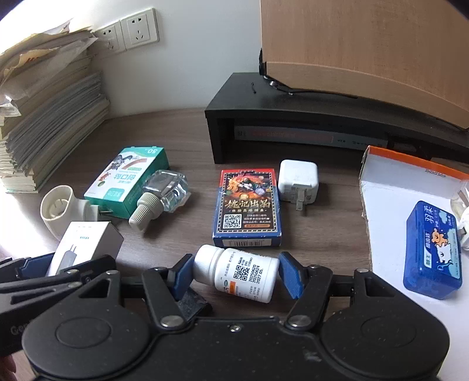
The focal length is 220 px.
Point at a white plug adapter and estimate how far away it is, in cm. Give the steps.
Location: (297, 179)
Edge pixels: (277, 183), (318, 187)
Span in pixels = √((318 - 277)² + (187 - 183)²) = 41 px
Real span ≈ 4.1 cm
Depth = focal length × real span / span in pixels = 220 × 4.1 / 41 = 22.0 cm
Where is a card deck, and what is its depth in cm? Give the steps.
Location: (248, 205)
Edge pixels: (216, 208), (279, 207)
Span in pixels = √((279 - 216)² + (208 - 207)²) = 63 px
Real span ≈ 5.8 cm
Depth = focal length × real span / span in pixels = 220 × 5.8 / 63 = 20.3 cm
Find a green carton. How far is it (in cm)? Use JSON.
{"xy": [129, 176], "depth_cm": 22.9}
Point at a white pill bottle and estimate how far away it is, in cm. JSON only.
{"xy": [240, 273], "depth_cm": 12.4}
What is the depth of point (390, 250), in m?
0.170
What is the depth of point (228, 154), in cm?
29.6
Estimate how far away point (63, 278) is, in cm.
8.6
